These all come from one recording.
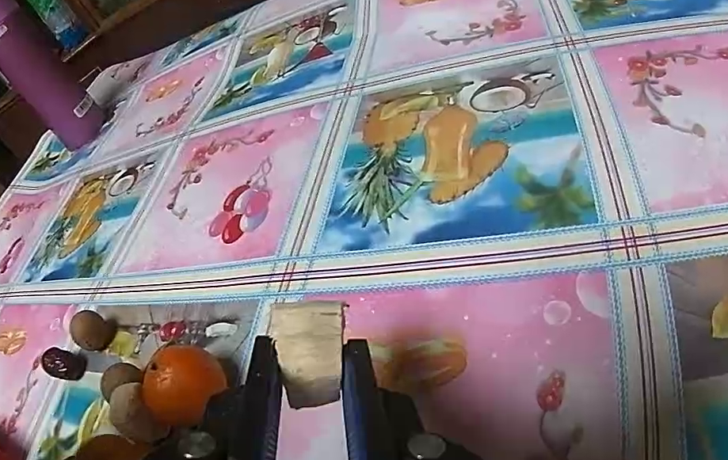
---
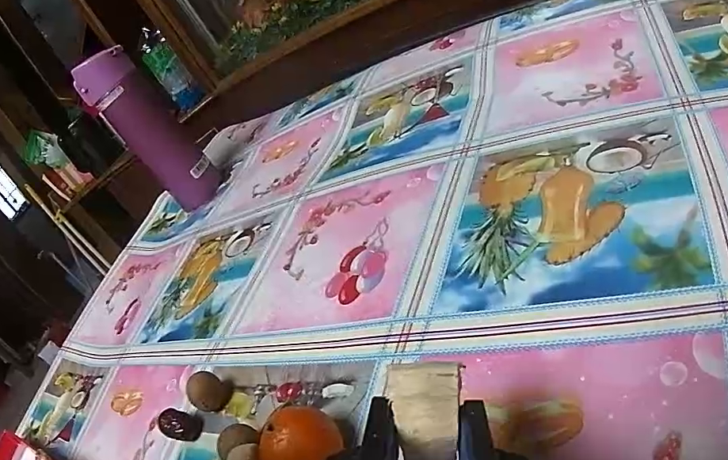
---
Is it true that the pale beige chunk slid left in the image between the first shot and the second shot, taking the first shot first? no
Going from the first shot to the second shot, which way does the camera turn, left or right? left
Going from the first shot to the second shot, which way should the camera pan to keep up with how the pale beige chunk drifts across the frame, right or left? right
